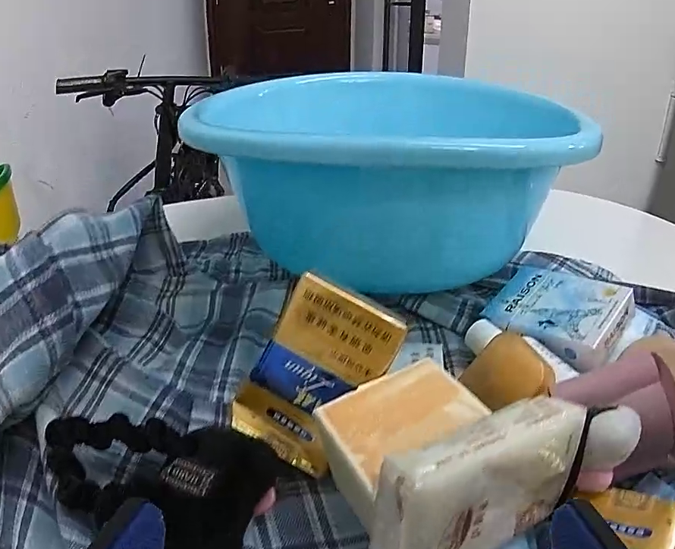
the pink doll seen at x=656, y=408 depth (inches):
6.7
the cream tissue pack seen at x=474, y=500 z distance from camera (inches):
4.7
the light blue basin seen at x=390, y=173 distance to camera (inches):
8.2
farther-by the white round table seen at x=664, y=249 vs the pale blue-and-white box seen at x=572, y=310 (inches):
8.1
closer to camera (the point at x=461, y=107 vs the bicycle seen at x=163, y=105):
point at x=461, y=107
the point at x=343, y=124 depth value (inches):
15.6
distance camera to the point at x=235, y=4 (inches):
137.4
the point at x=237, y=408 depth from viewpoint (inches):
8.8
